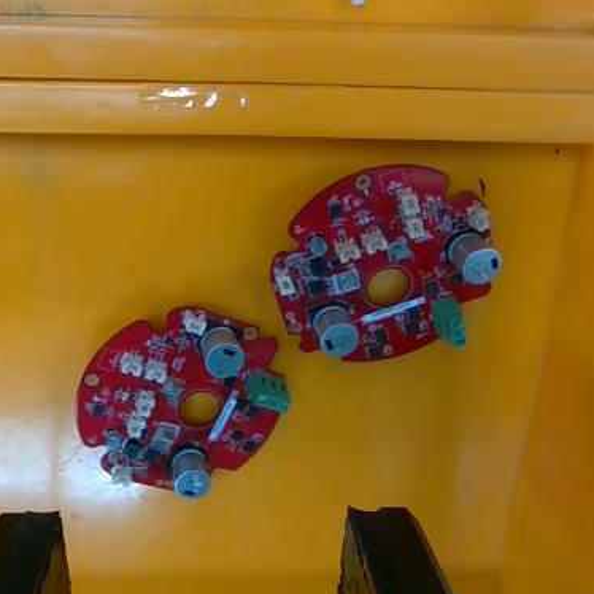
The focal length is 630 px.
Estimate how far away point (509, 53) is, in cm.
18.0
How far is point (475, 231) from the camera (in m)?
0.25
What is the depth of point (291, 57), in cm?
18.0
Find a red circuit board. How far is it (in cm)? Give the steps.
Location: (413, 221)
Endpoints: (276, 298), (487, 228)
Size in pixels = sqrt((487 - 276)^2 + (298 - 228)^2) = 222 px
Physical size: about 8.9 cm
Distance = focal length * physical size / size in pixels = 630 * 8.9 / 222 = 25.3 cm
